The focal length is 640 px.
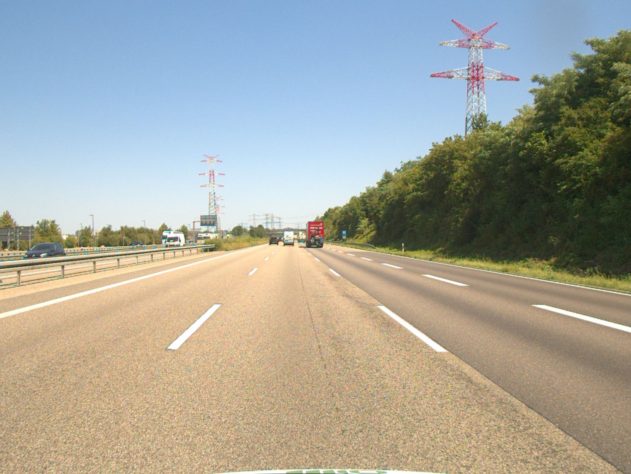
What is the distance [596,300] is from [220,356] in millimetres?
11761

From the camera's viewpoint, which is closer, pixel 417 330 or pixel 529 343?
pixel 529 343

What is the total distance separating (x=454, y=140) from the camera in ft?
217

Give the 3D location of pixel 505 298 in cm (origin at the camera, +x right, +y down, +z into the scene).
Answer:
(503, 154, 1697)

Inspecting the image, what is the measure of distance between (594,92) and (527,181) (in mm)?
6237

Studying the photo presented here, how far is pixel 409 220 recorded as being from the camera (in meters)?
75.9

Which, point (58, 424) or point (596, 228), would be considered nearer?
point (58, 424)

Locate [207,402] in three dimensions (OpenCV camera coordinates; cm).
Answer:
(-103, 150, 607)

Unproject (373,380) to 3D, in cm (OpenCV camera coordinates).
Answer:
(64, 151, 710)

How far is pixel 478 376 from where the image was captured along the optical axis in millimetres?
7348

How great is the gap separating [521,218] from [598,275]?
1546cm

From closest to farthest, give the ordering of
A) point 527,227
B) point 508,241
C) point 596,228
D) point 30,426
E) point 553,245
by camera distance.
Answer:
point 30,426, point 596,228, point 553,245, point 527,227, point 508,241

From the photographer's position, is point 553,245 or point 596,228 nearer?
point 596,228

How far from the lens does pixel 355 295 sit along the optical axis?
17987mm

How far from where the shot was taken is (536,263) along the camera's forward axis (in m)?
32.8

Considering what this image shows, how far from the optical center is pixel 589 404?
6.15 m

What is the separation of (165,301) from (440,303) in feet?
22.0

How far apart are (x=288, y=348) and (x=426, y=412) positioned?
3561 millimetres

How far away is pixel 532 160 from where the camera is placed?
1509 inches

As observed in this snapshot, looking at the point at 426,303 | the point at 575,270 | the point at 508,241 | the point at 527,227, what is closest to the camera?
the point at 426,303

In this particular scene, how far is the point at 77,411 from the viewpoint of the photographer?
5.66 meters

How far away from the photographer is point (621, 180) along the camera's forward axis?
30.8 metres

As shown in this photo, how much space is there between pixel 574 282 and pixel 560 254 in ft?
34.2
